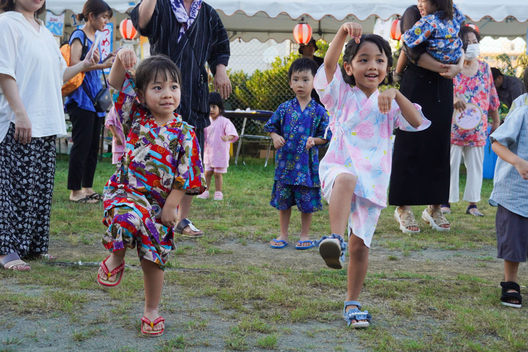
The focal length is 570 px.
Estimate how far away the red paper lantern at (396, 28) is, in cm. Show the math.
Endpoints: (397, 18), (397, 40)
True span: about 39.7 cm
Span in pixels = 40 - 18 = 22 px
Depth = focal length * true span / span in pixels = 570 * 39.7 / 22 = 1028.6 cm
